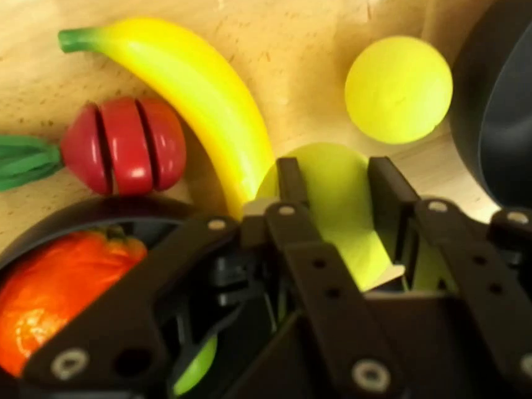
Query: Planning a pinch grasp: is the yellow-green fruit at (398, 85) narrower than the 3 cm finger gap? Reply YES or NO.
Result: NO
